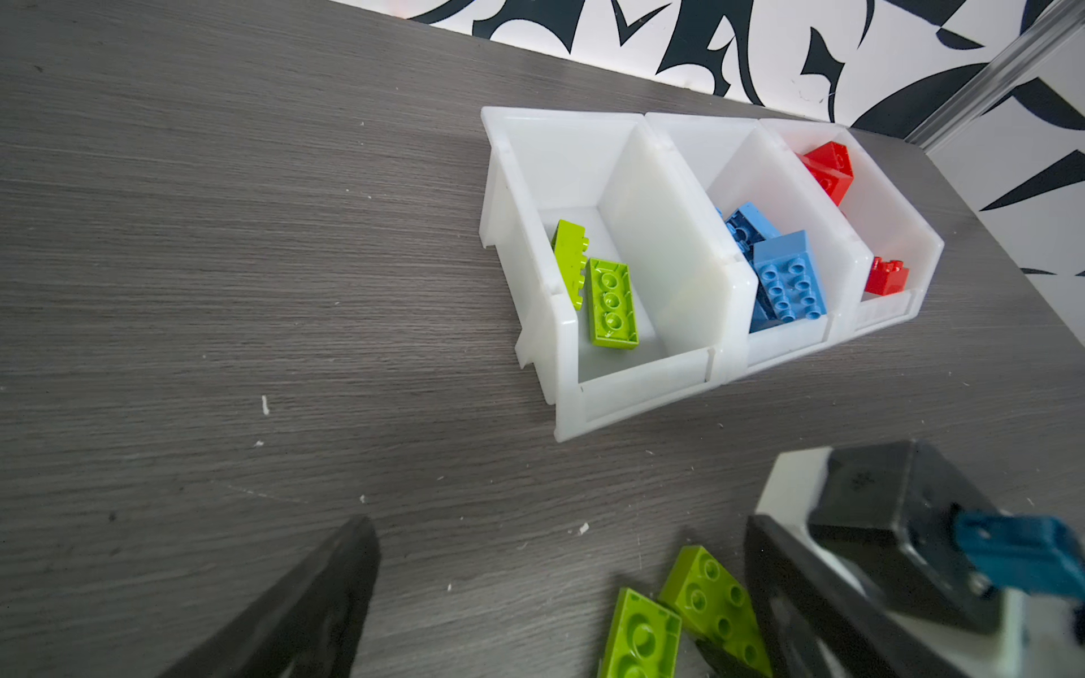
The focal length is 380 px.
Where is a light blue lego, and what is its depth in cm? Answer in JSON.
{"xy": [781, 262], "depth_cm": 25.0}
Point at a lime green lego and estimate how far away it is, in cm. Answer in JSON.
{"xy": [646, 627], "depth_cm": 18.6}
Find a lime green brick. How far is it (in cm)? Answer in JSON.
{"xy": [570, 243], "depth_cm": 25.9}
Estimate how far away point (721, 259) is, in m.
0.226
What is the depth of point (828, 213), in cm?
28.5
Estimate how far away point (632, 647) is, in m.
0.182
